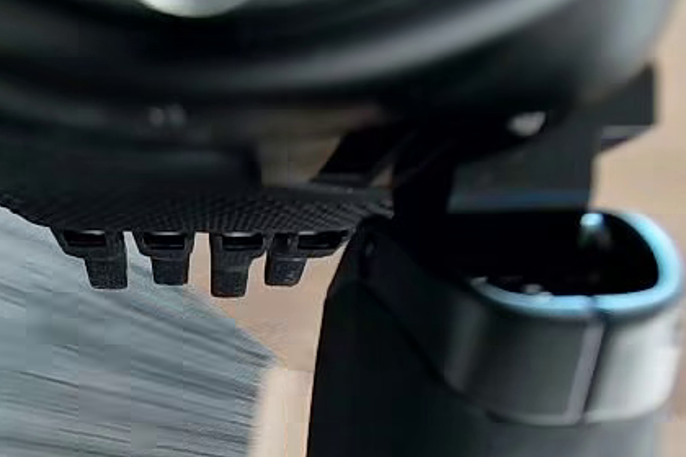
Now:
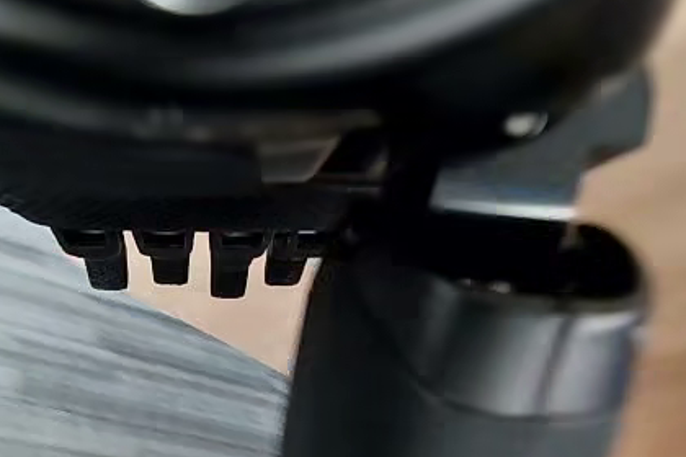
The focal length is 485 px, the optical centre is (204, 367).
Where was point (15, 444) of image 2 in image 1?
[27, 373]
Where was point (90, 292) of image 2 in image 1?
hidden
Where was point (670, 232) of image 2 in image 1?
hidden
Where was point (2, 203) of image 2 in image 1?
on the gripper
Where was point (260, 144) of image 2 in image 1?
on the gripper
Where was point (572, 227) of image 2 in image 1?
on the gripper
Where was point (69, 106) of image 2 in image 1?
on the gripper
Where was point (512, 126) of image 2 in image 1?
on the gripper
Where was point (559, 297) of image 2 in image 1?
on the gripper
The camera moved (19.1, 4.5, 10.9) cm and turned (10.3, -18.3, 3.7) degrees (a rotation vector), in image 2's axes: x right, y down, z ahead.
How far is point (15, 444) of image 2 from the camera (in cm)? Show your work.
Same point in image 1: (27, 373)
Lens distortion: small
Without the rotation = (27, 373) rotated by (-10.3, 18.3, -3.7) degrees = (191, 465)
Shift in x = 191 - 15 = 176 px
Pixels from centre = 191 - 204 = -13 px
Depth = (focal length * move right - pixels from centre * move ahead) / shift = (485 * 19.1 - (-13) * 10.9) / 176 = (9263.5 - (-141.7)) / 176 = 9405.2 / 176 = 53.4 cm
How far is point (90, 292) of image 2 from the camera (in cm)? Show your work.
Same point in image 1: hidden, so can't triangulate
Depth: about 58.9 cm
